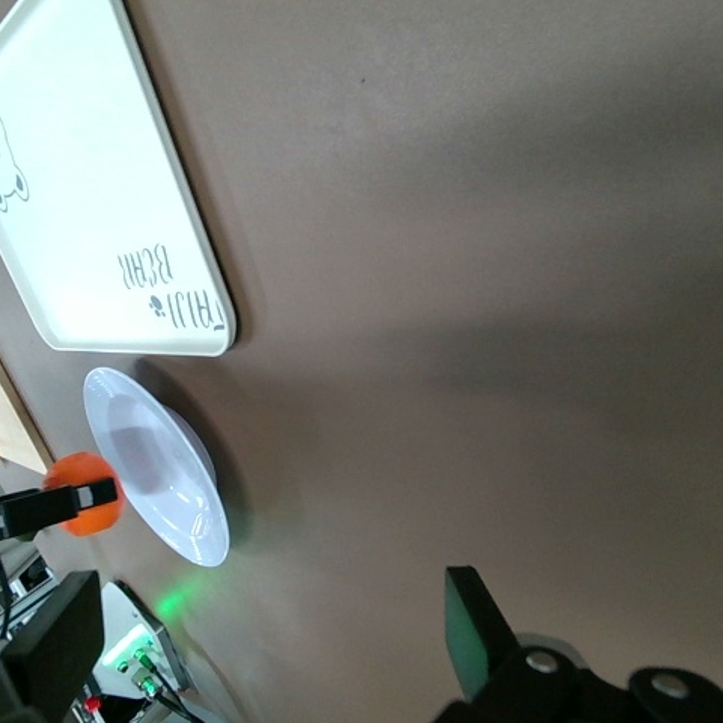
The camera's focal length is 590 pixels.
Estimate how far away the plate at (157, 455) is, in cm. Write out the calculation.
Real span: about 20.8 cm
Edges: (103, 367), (219, 563)
Span in pixels = sqrt((219 - 103)^2 + (563 - 367)^2) = 228 px
Depth = focal length * real span / span in pixels = 590 * 20.8 / 228 = 53.8 cm
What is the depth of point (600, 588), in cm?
29.0
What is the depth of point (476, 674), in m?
0.120
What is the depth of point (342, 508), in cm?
41.8
